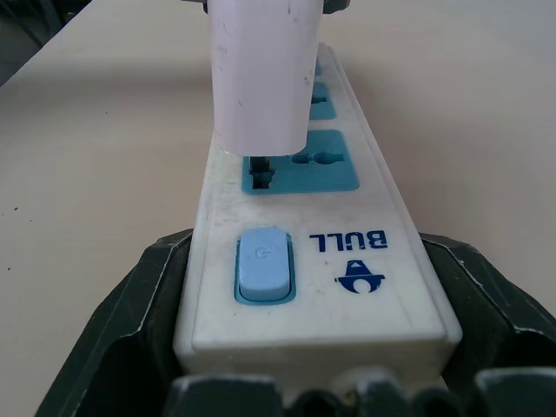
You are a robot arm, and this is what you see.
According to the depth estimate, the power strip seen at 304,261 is 75 mm from the camera.
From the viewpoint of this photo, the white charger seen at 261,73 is 68 mm away.
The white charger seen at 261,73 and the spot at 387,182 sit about 47 mm from each other.
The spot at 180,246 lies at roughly 79 mm from the camera.
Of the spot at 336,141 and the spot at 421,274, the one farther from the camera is the spot at 336,141.
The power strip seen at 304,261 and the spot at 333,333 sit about 17 mm from each other.
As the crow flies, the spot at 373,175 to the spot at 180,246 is 55 mm.
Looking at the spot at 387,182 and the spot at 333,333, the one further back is the spot at 387,182.
